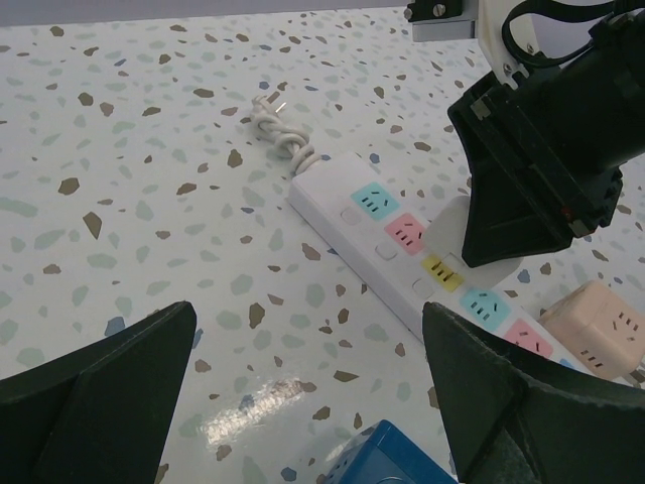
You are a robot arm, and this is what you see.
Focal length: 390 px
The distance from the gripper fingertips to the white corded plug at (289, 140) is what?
about 25.8 cm
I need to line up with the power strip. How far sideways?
2.0 cm right
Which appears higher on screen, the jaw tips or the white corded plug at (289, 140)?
the white corded plug at (289, 140)
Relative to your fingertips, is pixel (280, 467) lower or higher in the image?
lower
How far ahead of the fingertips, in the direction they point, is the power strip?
about 17.7 cm
